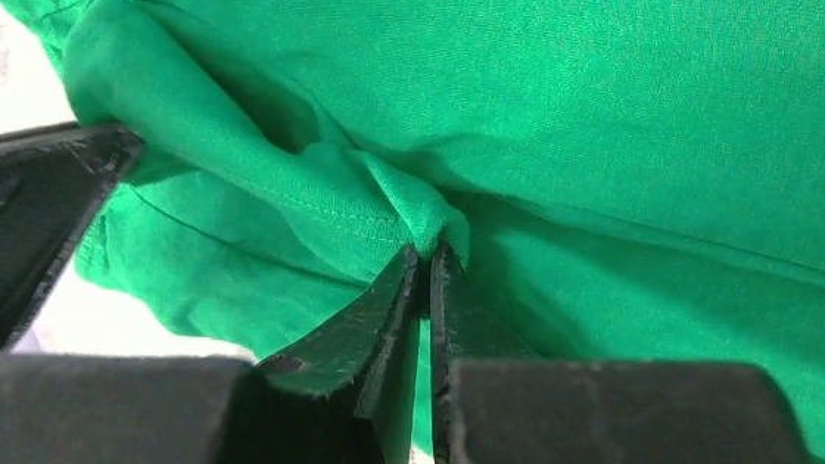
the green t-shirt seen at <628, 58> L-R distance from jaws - 4.3 centimeters right
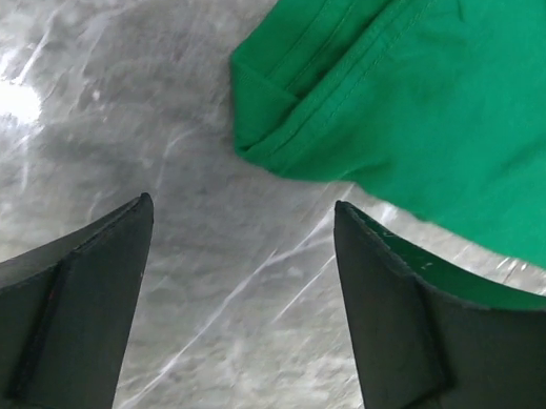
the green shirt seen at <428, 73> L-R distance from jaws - 7.1 centimeters right
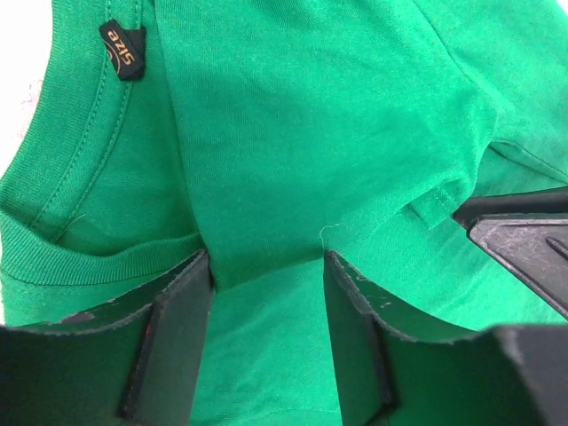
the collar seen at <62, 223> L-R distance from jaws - 7.5 centimeters left
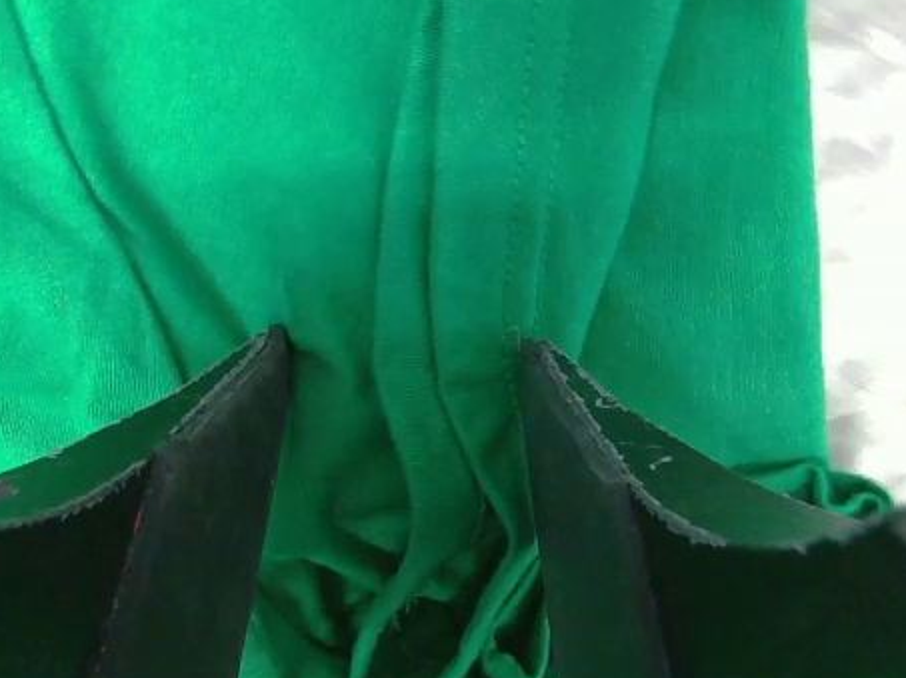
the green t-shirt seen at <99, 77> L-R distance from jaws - 5.5 centimeters left
